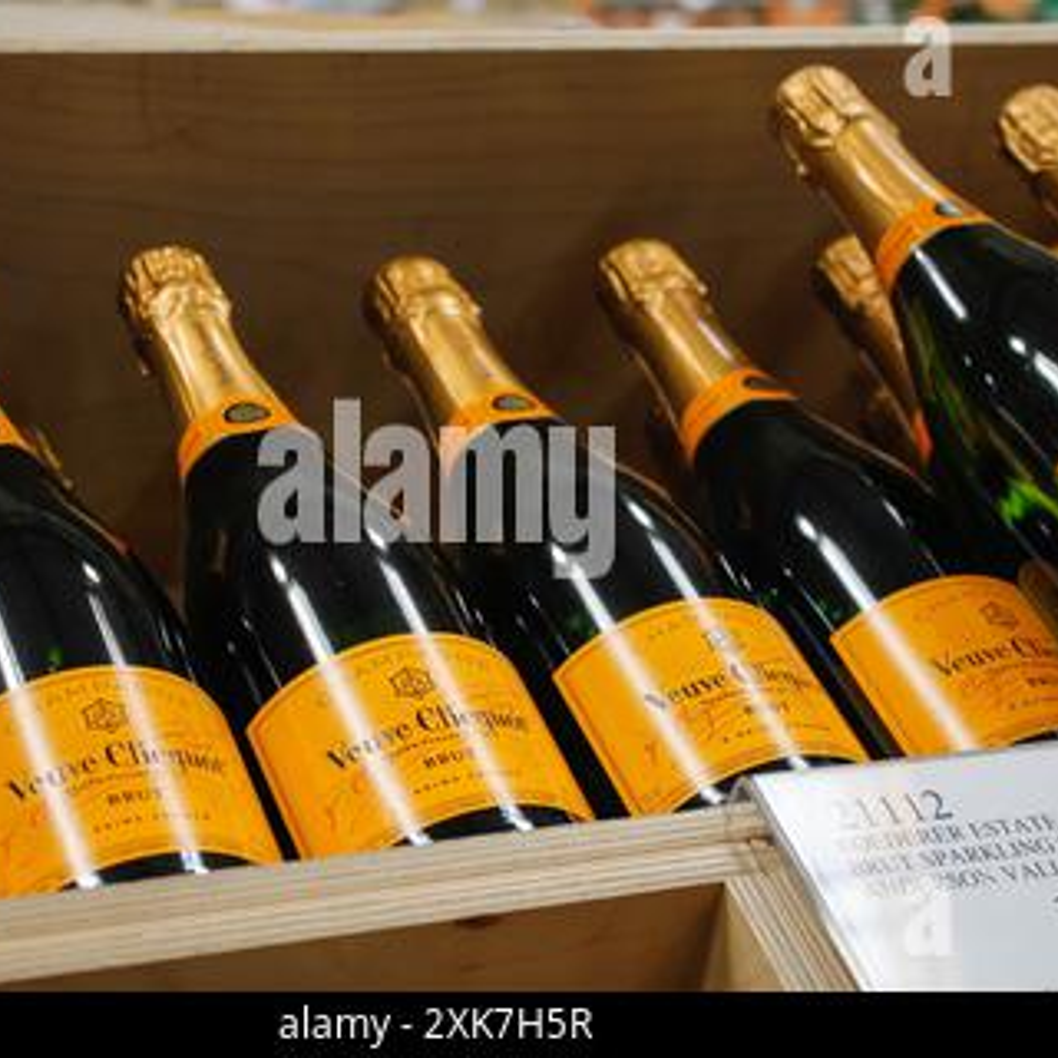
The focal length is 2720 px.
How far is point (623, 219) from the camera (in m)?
0.951
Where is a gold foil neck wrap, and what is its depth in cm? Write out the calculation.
Location: (186, 332)
Endpoints: (143, 252), (226, 401)
Apparent size = sqrt((226 - 143)^2 + (401 - 252)^2) = 171 px
True size: about 5.4 cm
Distance from the camera = focal length * true size / apparent size = 2720 * 5.4 / 171 = 85.9 cm
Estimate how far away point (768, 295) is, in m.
0.986
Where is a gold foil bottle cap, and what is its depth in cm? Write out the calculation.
Location: (821, 110)
Endpoints: (775, 117), (871, 104)
Apparent size = sqrt((871 - 775)^2 + (117 - 104)^2) = 97 px
True size: about 3.2 cm
Distance from the camera = focal length * true size / apparent size = 2720 * 3.2 / 97 = 89.7 cm
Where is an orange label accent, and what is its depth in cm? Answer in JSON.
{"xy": [94, 778], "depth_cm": 68.4}
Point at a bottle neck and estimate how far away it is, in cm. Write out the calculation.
Location: (884, 193)
Endpoints: (824, 143), (930, 236)
Apparent size = sqrt((930 - 824)^2 + (236 - 143)^2) = 141 px
True size: about 4.7 cm
Distance from the camera = focal length * true size / apparent size = 2720 * 4.7 / 141 = 90.7 cm
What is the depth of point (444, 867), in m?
0.628
